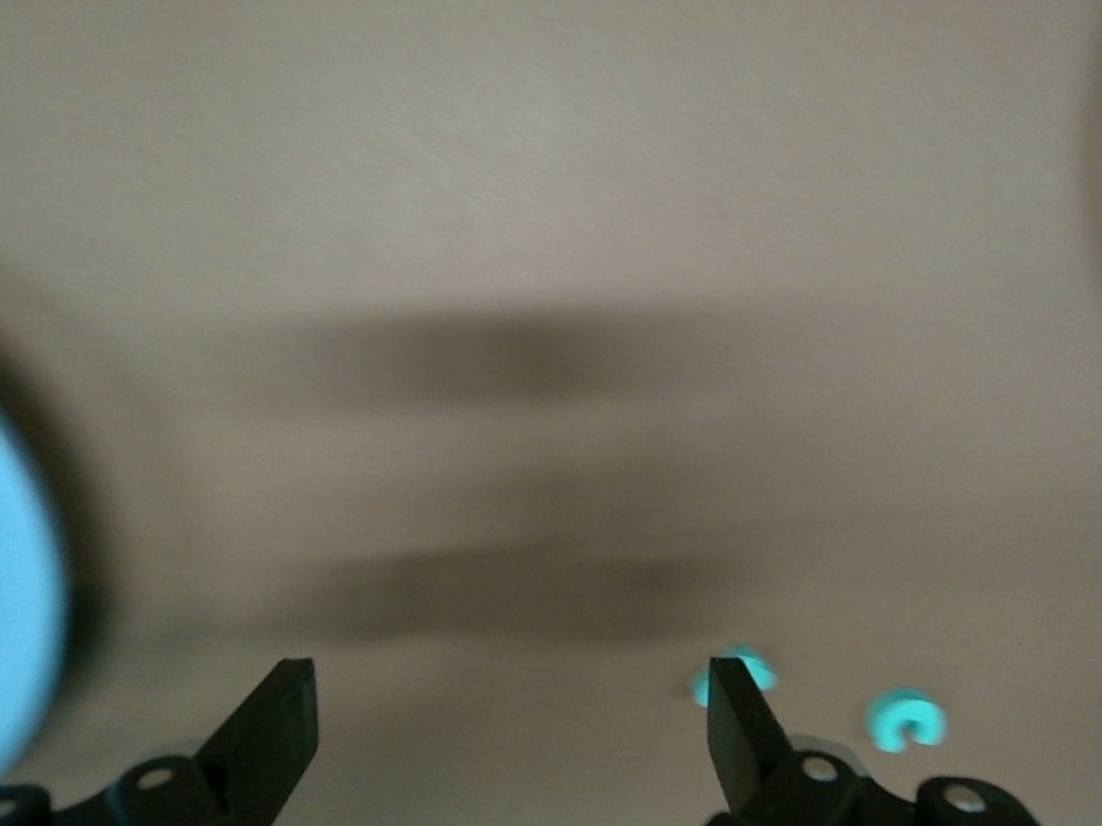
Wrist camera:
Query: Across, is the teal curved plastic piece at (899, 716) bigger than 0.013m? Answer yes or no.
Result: yes
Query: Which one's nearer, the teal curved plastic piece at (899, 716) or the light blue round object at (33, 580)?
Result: light blue round object
